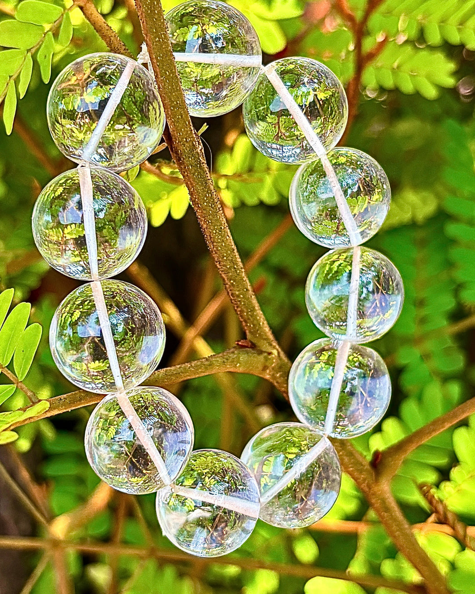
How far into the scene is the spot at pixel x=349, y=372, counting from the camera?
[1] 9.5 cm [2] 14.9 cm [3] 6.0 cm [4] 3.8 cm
[2] 14.9 cm
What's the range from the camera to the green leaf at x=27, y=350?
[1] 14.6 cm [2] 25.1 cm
[1] 14.6 cm
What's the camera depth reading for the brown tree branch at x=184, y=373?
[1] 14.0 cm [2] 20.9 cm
[1] 14.0 cm
